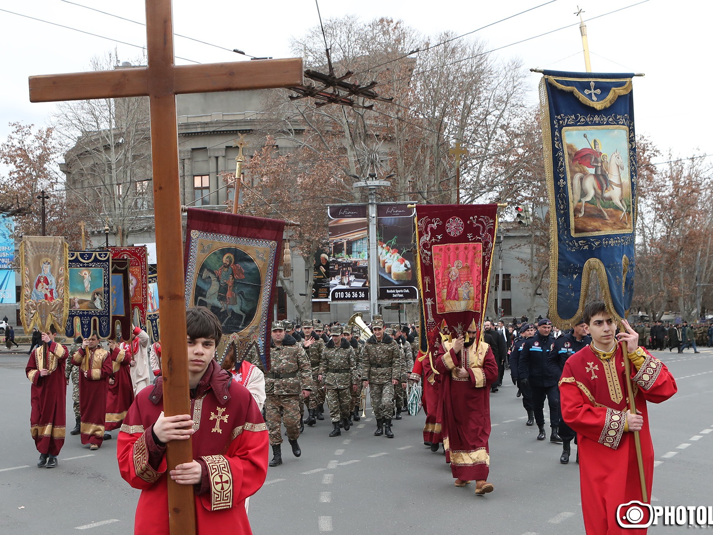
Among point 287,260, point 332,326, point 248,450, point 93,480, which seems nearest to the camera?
point 248,450

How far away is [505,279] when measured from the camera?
5182 cm

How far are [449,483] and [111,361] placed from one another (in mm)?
6392

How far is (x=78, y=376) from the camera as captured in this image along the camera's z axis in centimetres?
1291

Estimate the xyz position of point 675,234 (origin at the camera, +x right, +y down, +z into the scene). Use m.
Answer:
(20.37, -2.07, 42.36)

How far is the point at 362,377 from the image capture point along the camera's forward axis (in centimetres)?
1263

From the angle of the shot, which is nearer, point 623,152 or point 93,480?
point 623,152

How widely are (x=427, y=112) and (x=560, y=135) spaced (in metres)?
24.0

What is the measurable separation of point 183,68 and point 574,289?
11.6 ft

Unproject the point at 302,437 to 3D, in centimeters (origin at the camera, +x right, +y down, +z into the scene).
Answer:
(-96, 301, 1177)

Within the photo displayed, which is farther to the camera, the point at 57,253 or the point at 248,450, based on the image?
the point at 57,253

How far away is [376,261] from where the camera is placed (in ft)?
64.8

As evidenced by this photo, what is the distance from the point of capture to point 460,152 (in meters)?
17.3

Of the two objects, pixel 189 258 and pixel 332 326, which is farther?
pixel 332 326

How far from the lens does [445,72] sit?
28.2 metres

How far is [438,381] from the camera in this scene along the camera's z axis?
34.2ft

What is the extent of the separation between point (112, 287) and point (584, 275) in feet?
29.1

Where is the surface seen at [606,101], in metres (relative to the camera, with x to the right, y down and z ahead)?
(2.03, -1.35, 5.39)

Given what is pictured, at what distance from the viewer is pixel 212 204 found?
46.2 meters

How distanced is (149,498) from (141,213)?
126 feet

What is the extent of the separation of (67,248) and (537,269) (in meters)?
34.8

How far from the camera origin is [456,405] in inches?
322

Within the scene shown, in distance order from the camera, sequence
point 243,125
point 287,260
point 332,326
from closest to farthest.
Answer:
point 287,260 → point 332,326 → point 243,125
